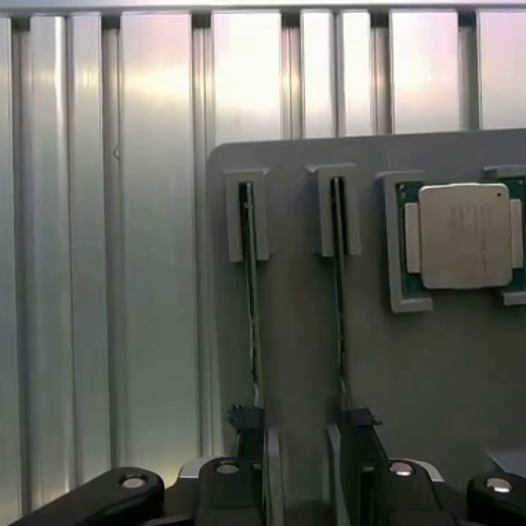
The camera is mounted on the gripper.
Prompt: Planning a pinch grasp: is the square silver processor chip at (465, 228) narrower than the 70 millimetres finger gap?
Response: Yes.

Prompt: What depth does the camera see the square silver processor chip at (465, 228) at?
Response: About 22.2 centimetres.

